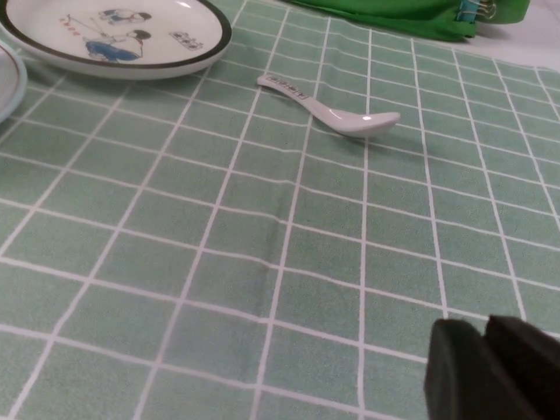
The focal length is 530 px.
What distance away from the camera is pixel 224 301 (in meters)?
0.28

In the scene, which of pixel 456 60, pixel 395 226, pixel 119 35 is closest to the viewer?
pixel 395 226

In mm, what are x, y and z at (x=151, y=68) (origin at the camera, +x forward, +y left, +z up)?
(404, 97, 107)

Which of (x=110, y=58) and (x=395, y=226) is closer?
(x=395, y=226)

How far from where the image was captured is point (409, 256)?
33.8 cm

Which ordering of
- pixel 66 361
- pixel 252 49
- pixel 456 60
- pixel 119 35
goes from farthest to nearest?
pixel 456 60, pixel 252 49, pixel 119 35, pixel 66 361

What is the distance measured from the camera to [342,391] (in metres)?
0.26

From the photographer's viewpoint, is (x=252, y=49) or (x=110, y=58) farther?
(x=252, y=49)

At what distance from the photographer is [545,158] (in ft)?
1.53

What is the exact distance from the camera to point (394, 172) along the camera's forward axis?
40.5 centimetres

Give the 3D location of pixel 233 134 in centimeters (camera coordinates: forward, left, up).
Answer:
(40.2, 3.6, 5.7)

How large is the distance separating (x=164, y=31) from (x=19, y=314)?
322mm

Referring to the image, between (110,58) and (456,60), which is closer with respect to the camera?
(110,58)

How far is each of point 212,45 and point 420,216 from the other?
0.24 metres

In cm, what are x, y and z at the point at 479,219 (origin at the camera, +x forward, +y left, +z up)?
(38.2, -14.4, -0.7)

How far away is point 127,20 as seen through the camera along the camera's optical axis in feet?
1.62

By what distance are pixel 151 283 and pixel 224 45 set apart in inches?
9.73

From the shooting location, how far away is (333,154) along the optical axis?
0.41 m

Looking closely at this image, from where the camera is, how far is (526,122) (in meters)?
0.51

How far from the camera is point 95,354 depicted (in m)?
0.24

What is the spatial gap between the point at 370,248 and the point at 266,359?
0.11 meters

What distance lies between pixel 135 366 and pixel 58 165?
0.512 feet

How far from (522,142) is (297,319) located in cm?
31.2
